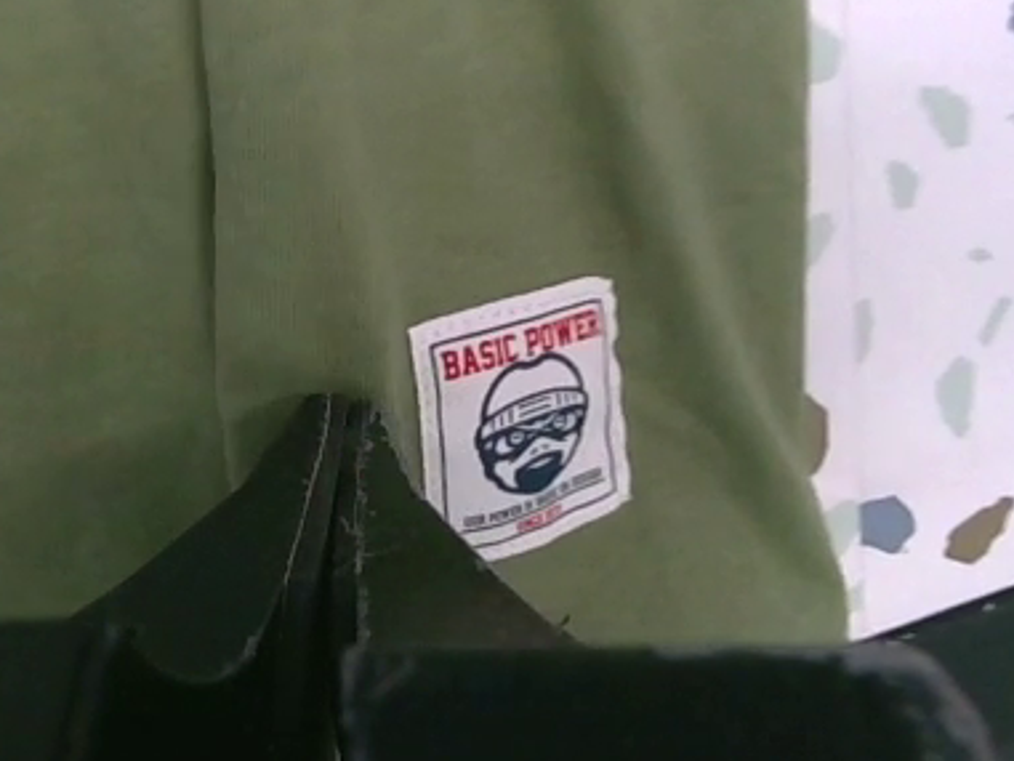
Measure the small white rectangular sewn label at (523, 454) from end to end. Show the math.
True span ≈ 4.4 cm
Opposite edges: (510, 298), (532, 547)
Apparent span = sqrt((532 - 510)^2 + (547 - 298)^2) = 250 px
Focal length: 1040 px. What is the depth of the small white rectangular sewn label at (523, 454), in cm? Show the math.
Depth = focal length * true span / apparent span = 1040 * 4.4 / 250 = 18.3 cm
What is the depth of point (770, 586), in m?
0.19
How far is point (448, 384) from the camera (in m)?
0.17
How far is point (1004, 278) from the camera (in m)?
0.21
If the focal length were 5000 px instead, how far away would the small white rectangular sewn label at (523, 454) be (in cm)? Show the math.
Depth = focal length * true span / apparent span = 5000 * 4.4 / 250 = 88.0 cm
